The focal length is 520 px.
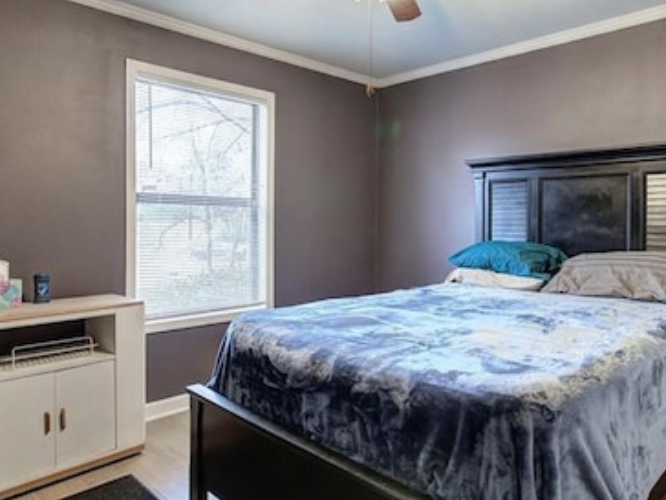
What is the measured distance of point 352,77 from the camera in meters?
4.57

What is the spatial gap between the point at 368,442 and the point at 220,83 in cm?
290

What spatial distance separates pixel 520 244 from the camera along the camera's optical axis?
11.2ft

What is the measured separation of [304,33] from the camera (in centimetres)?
363

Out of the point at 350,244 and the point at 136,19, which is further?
the point at 350,244

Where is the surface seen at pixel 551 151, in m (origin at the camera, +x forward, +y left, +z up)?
(3.53, -1.57, 0.71)

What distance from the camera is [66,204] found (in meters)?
3.22

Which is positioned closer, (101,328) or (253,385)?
(253,385)

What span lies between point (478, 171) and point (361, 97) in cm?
140

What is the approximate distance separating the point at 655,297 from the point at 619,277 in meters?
0.23

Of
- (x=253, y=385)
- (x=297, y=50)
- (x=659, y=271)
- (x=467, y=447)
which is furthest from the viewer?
(x=297, y=50)

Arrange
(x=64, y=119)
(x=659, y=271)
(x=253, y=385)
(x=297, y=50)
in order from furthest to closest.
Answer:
1. (x=297, y=50)
2. (x=64, y=119)
3. (x=659, y=271)
4. (x=253, y=385)

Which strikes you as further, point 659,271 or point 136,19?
point 136,19

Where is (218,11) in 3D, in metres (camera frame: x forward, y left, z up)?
(3.34, 0.70, 1.51)

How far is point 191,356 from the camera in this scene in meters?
3.78

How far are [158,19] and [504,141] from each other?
8.31 ft

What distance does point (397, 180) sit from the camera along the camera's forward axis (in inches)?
183

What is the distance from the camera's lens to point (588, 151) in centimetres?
316

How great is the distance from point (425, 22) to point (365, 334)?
7.57 feet

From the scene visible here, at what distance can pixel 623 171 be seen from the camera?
3.05 meters

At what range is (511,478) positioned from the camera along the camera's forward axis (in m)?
1.29

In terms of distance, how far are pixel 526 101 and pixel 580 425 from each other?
2947mm

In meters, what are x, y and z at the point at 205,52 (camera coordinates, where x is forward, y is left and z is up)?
(3.70, 0.86, 1.38)
